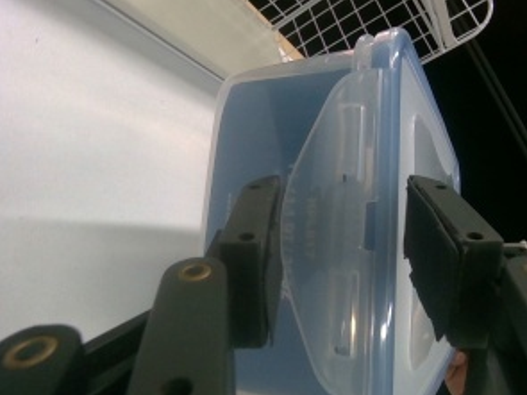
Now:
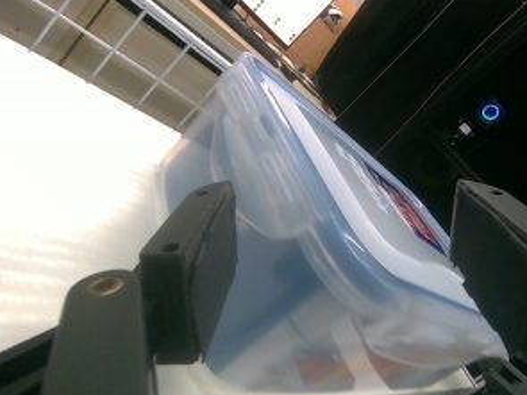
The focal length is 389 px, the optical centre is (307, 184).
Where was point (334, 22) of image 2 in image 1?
out of view
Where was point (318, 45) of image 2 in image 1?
out of view
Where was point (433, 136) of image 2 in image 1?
out of view
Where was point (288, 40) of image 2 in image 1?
out of view
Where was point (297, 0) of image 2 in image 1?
out of view
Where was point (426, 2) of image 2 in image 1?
out of view
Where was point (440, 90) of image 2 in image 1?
out of view
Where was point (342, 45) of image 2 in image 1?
out of view
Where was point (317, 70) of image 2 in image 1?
out of view
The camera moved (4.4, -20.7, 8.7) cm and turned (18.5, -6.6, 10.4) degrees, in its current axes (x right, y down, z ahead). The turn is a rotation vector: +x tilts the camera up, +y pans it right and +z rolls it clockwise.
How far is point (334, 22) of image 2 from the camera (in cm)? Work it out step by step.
Match in image 1: out of view, so can't triangulate
Depth ≈ 214.5 cm
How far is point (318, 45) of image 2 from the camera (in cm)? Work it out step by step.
Match in image 1: out of view, so can't triangulate
Depth ≈ 217.7 cm
